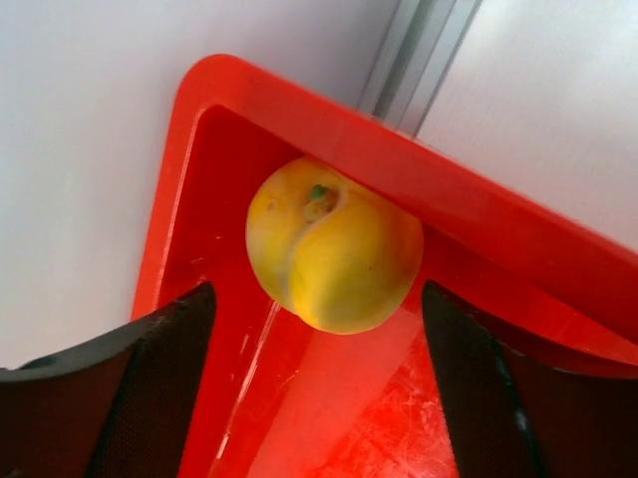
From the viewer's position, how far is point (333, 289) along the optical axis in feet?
0.40

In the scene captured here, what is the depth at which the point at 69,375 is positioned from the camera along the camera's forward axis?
6.2cm

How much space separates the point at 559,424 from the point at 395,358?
0.338 feet

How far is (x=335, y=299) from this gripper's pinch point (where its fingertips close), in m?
0.03

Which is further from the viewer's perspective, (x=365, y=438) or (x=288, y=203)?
(x=365, y=438)

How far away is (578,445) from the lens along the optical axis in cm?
6.1

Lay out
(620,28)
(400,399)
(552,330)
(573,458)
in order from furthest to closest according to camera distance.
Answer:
(400,399), (552,330), (620,28), (573,458)

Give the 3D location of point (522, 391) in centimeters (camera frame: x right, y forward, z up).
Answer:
(3.9, 7.3, -3.0)

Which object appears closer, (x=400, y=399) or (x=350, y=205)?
(x=350, y=205)

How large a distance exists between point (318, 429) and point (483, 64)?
7.00 inches

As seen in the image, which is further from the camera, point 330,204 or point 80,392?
point 330,204

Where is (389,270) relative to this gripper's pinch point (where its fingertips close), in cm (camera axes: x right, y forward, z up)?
(2.4, -2.5, 0.6)

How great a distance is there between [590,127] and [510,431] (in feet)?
0.30

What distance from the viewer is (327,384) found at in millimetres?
185

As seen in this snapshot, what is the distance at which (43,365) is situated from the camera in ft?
0.23

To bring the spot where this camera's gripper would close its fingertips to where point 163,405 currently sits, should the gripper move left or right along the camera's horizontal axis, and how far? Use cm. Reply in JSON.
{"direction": "left", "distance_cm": 3.8}

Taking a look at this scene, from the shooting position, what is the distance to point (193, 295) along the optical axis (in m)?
0.13

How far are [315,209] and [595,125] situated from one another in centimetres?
8.9

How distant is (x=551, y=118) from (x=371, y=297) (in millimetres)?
80

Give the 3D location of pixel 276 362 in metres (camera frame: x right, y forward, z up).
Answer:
(-0.023, 0.203, -0.068)

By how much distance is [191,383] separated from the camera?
0.391 feet

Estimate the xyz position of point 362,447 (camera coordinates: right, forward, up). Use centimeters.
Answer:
(1.9, 17.9, -10.0)

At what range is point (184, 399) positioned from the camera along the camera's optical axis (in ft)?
0.37

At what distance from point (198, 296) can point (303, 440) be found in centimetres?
11.7

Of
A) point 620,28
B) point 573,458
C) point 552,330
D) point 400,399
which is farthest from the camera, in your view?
point 400,399

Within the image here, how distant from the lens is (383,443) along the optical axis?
6.76 inches

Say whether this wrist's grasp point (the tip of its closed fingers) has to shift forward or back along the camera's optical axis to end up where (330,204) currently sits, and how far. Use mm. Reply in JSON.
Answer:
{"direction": "back", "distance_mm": 24}
